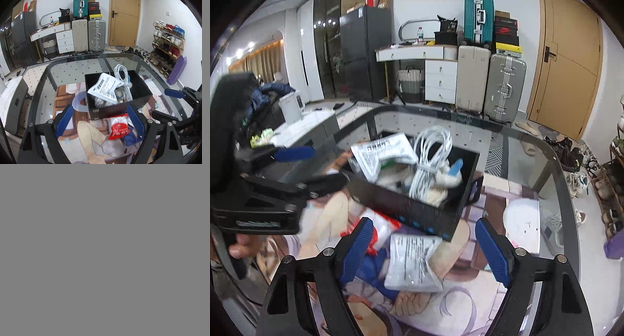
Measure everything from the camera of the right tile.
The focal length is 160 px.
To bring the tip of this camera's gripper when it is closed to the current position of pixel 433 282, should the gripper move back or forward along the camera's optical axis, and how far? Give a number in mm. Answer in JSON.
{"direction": "forward", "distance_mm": 25}

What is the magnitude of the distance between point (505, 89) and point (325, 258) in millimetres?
1624

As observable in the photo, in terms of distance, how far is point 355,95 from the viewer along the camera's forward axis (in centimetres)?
193.5

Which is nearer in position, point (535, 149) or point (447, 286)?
point (447, 286)

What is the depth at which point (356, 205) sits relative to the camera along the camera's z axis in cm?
24.9

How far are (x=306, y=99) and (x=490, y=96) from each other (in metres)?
3.382

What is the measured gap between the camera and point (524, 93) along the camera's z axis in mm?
1459

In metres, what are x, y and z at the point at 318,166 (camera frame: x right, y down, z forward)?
(-0.273, -0.033, 0.341)

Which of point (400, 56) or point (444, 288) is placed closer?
point (444, 288)

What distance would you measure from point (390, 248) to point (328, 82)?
9.779 feet

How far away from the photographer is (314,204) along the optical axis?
24.5cm

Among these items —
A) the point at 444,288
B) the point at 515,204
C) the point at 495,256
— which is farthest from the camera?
the point at 515,204

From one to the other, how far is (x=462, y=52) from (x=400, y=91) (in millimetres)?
1044

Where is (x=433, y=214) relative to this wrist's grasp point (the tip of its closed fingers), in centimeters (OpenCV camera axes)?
(0.9, 0.3, 4.3)

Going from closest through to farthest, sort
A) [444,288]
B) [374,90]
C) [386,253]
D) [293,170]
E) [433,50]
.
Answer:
[444,288], [386,253], [293,170], [433,50], [374,90]

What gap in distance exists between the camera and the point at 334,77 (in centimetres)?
188.3

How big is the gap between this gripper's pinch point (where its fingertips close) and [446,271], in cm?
10.0

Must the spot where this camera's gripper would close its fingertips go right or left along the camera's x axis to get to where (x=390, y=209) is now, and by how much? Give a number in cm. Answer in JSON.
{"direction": "left", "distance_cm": 4.7}

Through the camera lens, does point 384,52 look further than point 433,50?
Yes

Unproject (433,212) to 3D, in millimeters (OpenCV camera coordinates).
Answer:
(9, 37, 170)

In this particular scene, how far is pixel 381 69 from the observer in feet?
5.395

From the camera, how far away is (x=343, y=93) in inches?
81.17

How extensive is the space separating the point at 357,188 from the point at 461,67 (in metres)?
1.557

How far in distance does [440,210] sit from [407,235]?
79 millimetres

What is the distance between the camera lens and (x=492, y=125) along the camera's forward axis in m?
0.501

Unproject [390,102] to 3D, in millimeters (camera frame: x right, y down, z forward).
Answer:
(-456, -1001, 1886)

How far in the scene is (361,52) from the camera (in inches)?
54.85
